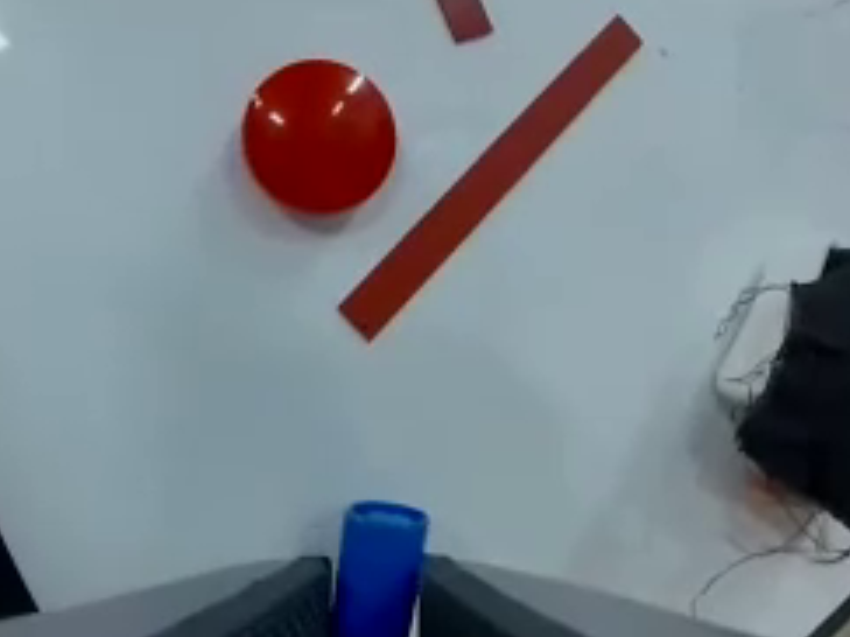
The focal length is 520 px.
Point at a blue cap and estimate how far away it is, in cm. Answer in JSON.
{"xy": [379, 561], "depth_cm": 10.6}
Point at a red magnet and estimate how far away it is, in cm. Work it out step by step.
Pixel: (316, 120)
Edge pixels: (243, 136), (397, 136)
Span in the image = 397 − 243 = 154 px
Real span ≈ 3.0 cm
Distance = focal length × real span / span in the image = 520 × 3.0 / 154 = 10.1 cm
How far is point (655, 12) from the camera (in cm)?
12.6
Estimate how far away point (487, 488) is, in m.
0.125
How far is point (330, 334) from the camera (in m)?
0.110
